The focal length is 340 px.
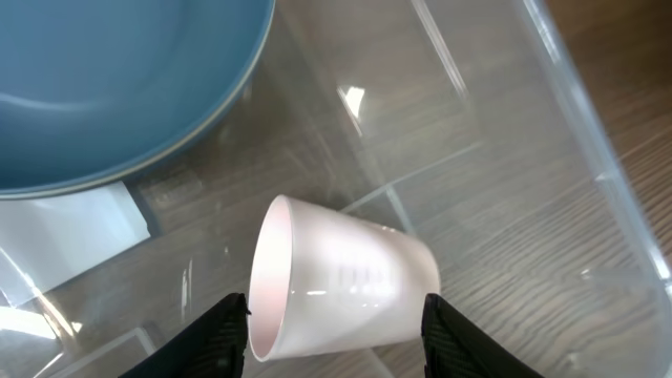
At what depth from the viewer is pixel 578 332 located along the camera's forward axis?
0.27m

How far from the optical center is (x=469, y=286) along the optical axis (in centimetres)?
24.8

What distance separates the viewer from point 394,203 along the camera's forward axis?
9.31 inches

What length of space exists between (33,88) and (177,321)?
137mm

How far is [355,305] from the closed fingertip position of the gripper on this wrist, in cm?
4.5

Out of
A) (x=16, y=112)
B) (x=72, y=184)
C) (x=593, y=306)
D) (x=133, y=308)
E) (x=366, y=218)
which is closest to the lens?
(x=72, y=184)

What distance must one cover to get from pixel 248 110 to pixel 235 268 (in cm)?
9.7

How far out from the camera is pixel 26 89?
15.8 centimetres

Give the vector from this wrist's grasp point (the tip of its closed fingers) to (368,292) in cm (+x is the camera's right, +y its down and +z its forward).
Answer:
(1.4, 0.9, 4.6)

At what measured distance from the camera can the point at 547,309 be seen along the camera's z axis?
0.27 metres

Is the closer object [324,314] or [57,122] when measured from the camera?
[324,314]

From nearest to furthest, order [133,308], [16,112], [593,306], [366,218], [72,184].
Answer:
[72,184]
[16,112]
[133,308]
[366,218]
[593,306]

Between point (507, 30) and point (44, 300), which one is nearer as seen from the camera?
point (44, 300)

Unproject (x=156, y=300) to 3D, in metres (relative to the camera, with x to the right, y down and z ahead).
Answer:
(-0.100, 0.061, 0.188)

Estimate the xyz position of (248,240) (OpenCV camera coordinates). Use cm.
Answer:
(-5.4, 3.1, 20.5)

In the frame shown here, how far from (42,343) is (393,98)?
249 millimetres

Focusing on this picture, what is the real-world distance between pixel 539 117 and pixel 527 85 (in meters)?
0.03

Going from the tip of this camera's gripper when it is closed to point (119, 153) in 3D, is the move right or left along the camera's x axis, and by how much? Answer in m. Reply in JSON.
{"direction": "left", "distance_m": 0.098}

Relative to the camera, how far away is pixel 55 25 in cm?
16.3

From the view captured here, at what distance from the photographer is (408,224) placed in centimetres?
23.8

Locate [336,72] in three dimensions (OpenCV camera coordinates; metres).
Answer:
(-0.001, -0.080, 0.233)

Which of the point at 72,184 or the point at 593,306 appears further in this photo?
the point at 593,306

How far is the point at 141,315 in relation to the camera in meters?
0.18

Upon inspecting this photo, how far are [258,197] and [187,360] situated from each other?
153 mm

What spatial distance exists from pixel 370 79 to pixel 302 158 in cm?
7.6

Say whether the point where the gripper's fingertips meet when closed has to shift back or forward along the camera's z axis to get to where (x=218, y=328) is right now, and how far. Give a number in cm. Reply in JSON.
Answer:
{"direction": "back", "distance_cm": 2.1}

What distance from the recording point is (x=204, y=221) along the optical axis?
199 mm
